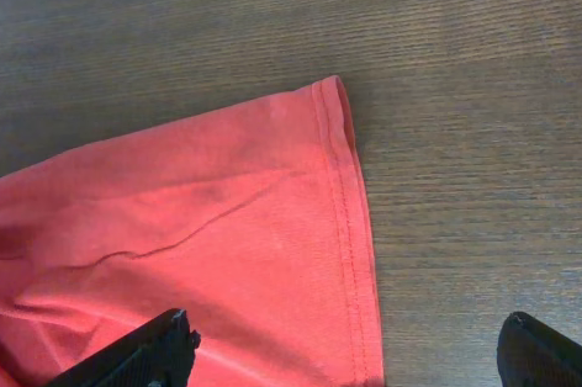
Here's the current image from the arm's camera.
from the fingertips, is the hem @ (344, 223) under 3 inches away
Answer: no
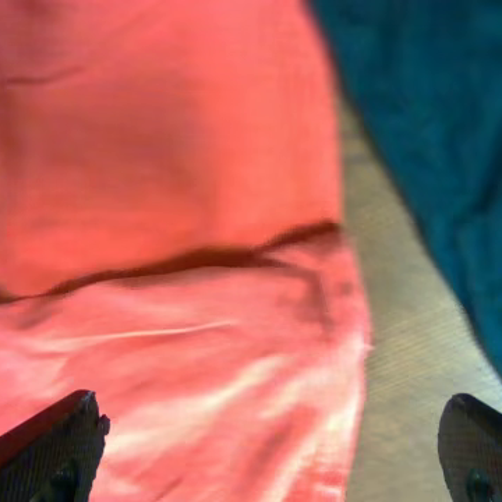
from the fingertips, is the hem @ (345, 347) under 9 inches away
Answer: yes
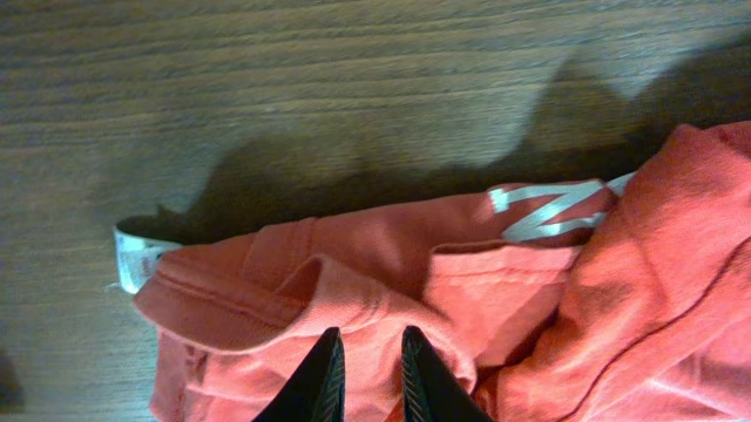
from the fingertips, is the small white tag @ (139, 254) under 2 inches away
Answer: no
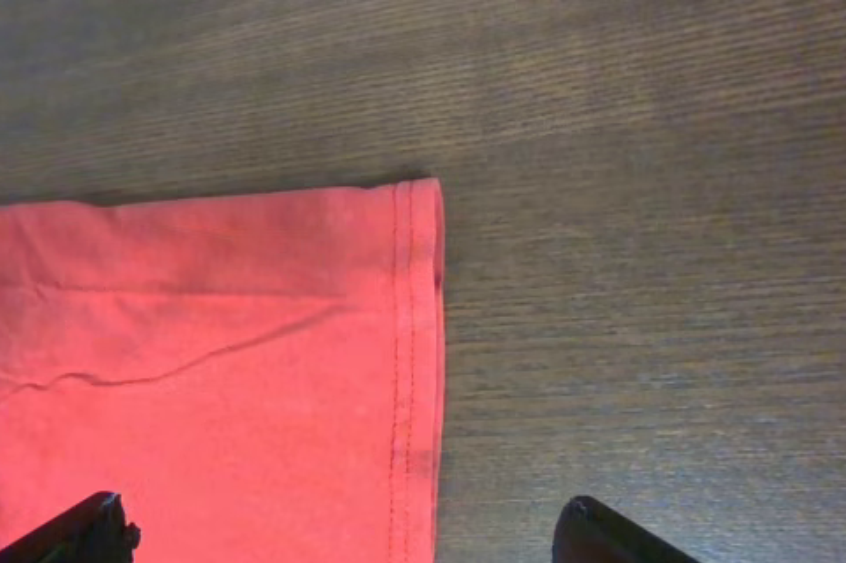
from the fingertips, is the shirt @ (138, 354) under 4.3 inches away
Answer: no
